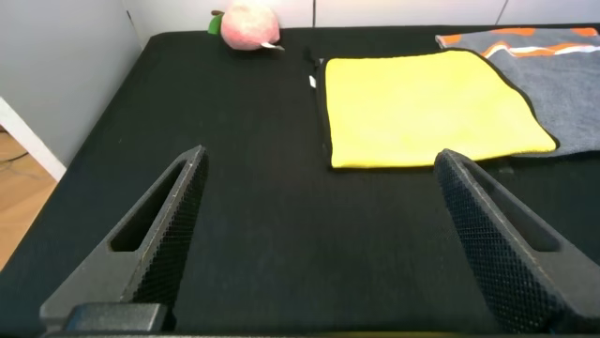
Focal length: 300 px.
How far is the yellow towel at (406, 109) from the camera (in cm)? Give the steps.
Real size: about 28.3 cm
Edge pixels: (328, 116), (525, 101)
Size in the image = sqrt((525 - 328)^2 + (116 - 101)^2) = 198 px
Distance = focal length * real size / size in the image = 300 * 28.3 / 198 = 42.9 cm
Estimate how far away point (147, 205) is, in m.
0.09
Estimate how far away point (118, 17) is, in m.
0.58
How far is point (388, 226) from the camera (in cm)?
33.9
